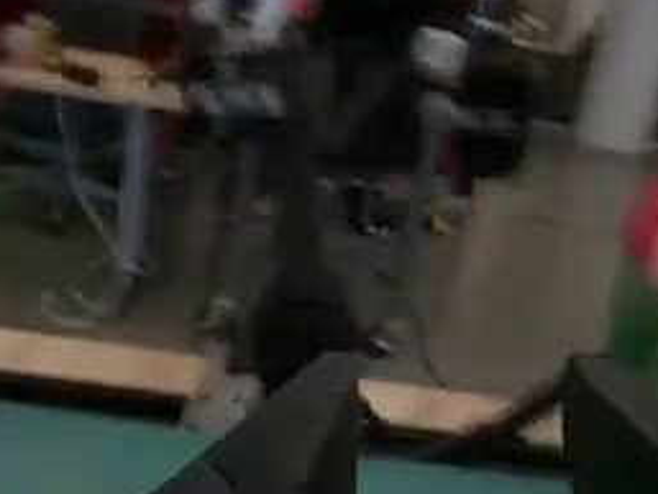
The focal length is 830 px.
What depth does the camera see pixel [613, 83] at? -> 205.7 inches
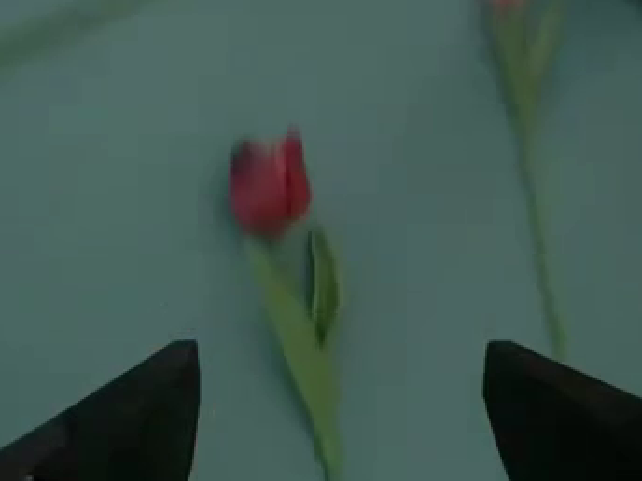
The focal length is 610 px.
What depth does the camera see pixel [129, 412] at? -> 2.9 inches
